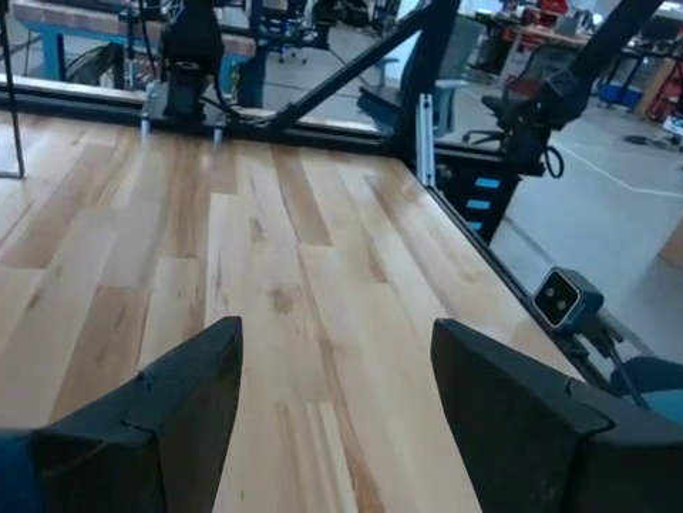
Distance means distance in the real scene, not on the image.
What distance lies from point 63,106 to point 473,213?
27.49 inches

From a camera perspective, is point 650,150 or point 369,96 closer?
point 369,96

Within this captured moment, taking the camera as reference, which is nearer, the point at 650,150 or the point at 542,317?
the point at 542,317

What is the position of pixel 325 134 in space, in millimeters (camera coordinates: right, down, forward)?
(-28, -200, 761)

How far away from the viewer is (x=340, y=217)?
55.9 cm

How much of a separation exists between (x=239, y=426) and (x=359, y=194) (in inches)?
15.94

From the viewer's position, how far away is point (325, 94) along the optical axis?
704 millimetres

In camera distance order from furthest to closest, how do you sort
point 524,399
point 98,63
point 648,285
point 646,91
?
point 646,91, point 648,285, point 98,63, point 524,399

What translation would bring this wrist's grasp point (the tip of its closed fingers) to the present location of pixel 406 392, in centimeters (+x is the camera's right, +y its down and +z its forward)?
(4.6, 8.0, 23.2)

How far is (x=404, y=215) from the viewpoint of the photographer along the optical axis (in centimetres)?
60.2

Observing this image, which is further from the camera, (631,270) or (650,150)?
(650,150)

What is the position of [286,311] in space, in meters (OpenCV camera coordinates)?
(-0.047, 0.046, 0.388)

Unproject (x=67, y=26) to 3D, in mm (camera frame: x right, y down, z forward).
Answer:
(-909, -764, 1454)

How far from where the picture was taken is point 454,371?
0.10 m

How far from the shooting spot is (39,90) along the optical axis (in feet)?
2.19

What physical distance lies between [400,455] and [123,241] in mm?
307

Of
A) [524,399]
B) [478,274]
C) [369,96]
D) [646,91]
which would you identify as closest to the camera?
[524,399]

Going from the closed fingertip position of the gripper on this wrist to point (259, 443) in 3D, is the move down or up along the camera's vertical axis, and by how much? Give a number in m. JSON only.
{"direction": "down", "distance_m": 0.094}

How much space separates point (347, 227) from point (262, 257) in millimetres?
130

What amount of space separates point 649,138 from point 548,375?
5977mm

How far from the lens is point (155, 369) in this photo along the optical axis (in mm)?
74

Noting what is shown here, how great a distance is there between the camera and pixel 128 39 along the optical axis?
153.6cm

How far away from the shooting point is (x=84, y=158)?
545 mm

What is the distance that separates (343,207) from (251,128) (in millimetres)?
237

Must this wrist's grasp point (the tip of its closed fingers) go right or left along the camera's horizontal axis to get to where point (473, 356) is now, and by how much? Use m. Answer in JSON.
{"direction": "right", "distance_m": 0.023}

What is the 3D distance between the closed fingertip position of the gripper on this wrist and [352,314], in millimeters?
297

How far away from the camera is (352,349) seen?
1.204ft
